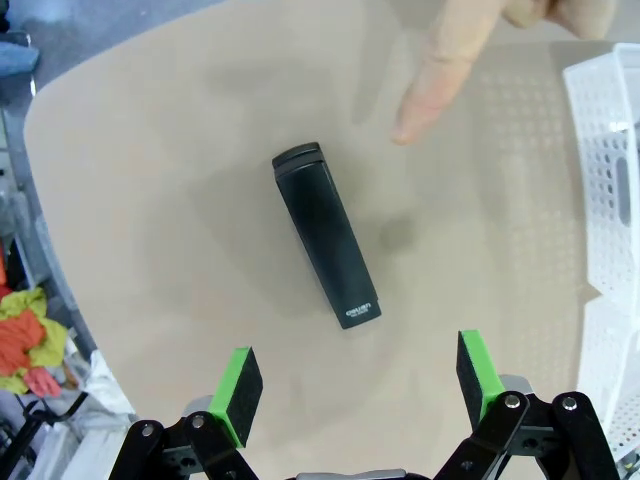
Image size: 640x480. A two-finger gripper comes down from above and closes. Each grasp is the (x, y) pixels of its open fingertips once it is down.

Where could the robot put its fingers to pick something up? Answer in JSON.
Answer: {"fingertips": [[291, 251], [366, 222]]}

